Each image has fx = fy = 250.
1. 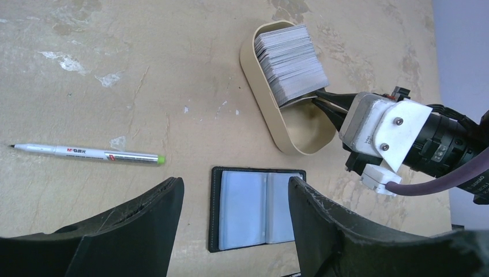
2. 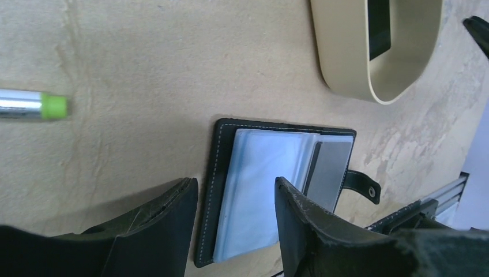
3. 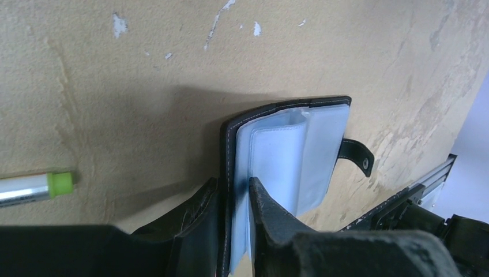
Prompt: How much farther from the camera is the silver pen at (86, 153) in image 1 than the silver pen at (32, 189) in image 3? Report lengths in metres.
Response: 0.146 metres

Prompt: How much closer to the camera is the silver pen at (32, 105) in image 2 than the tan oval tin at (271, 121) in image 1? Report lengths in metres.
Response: 0.251 metres

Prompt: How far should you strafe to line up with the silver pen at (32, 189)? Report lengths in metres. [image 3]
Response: 0.074 metres left

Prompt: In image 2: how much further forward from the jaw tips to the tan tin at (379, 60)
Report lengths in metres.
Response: around 0.127 metres

